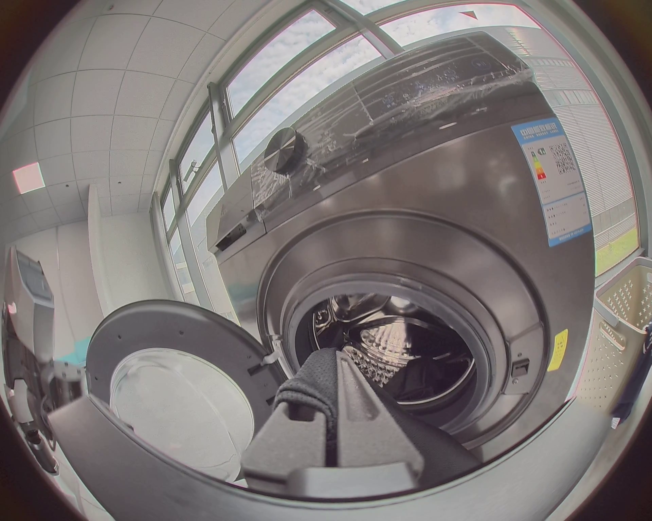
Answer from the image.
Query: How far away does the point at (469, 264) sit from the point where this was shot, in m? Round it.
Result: 0.14 metres
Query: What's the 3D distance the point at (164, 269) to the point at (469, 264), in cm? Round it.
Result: 400 centimetres
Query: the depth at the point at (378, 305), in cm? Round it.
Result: 49 centimetres
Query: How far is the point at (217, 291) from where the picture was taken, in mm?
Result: 1941 millimetres
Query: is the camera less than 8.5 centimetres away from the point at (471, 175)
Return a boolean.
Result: False
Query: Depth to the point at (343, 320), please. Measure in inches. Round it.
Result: 23 inches
